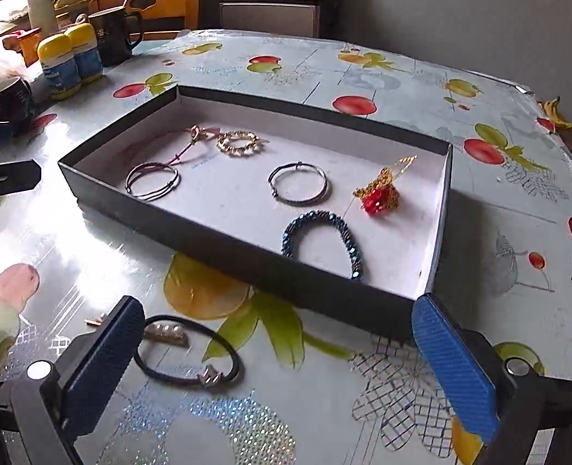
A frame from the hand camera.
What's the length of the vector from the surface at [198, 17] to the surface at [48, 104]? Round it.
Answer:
approx 18 inches
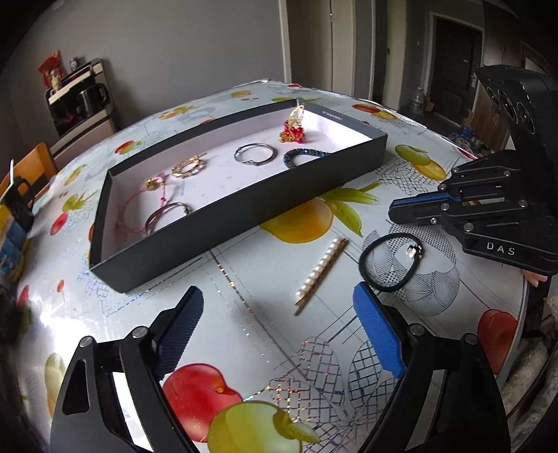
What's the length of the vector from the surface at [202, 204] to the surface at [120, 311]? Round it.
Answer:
approx 5 inches
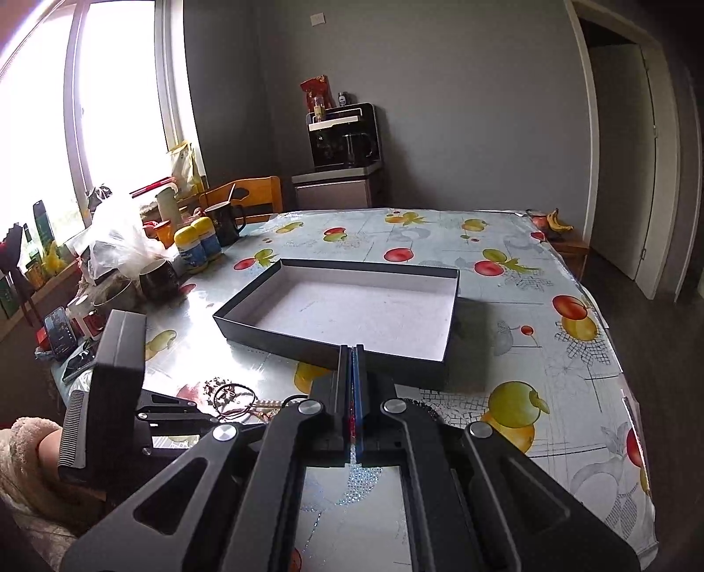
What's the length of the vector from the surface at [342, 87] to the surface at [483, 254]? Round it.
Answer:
approx 54 inches
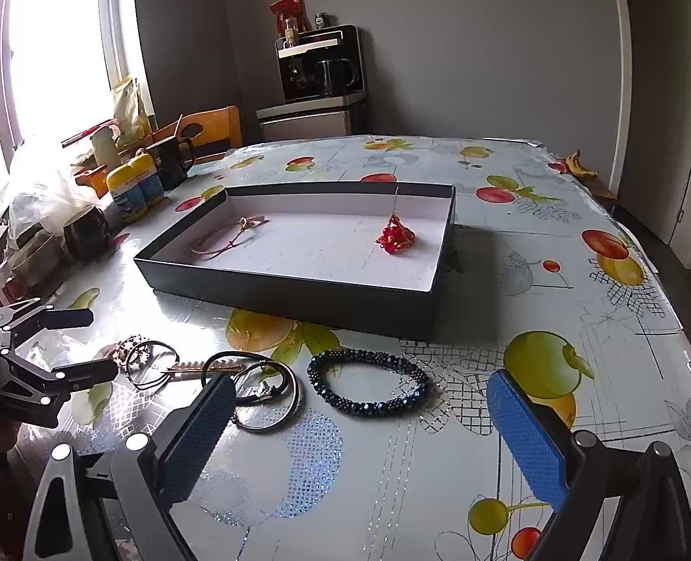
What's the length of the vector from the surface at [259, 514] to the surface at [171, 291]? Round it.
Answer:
approx 9 inches
